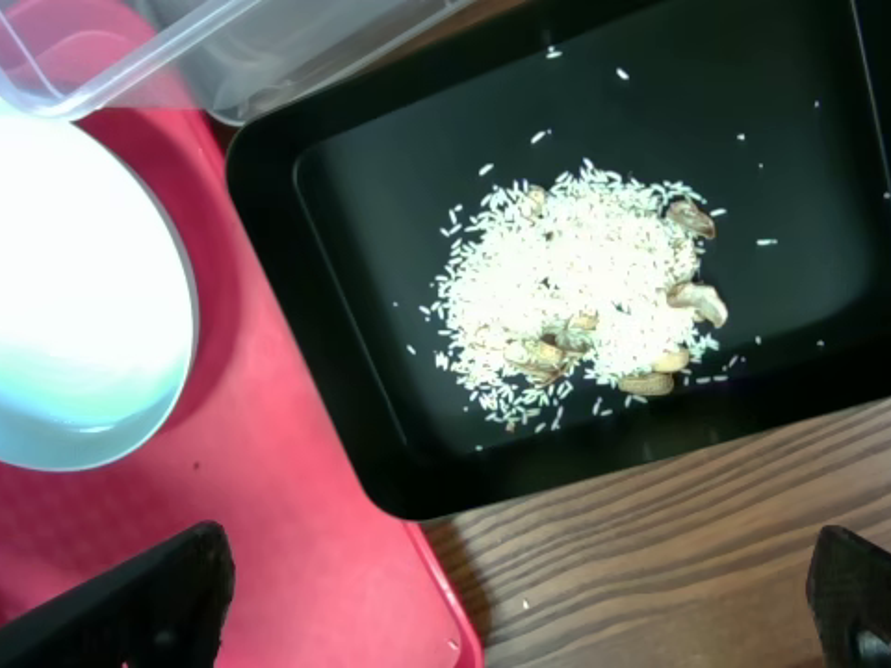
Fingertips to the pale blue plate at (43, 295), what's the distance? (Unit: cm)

32.5 cm.

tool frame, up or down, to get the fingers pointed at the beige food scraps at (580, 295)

Down.

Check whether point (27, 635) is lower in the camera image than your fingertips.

Yep.

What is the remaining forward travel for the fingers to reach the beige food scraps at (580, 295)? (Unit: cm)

18.4 cm.

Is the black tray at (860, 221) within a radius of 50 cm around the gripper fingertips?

Yep.

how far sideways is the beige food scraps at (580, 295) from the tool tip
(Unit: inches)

1.0 in to the right.

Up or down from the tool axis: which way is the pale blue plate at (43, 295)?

Down.

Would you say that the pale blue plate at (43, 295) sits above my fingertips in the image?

Yep.

